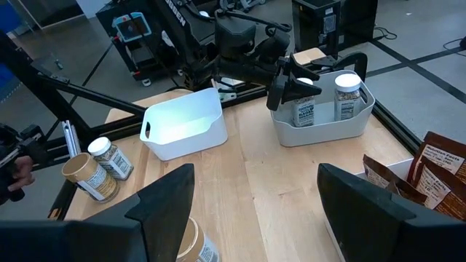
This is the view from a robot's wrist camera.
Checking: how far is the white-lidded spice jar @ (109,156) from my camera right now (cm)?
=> 51.2 cm, roughly.
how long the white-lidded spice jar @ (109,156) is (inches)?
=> Approximately 4.4 in.
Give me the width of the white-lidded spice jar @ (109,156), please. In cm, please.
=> Around 4.8 cm, I'd say.
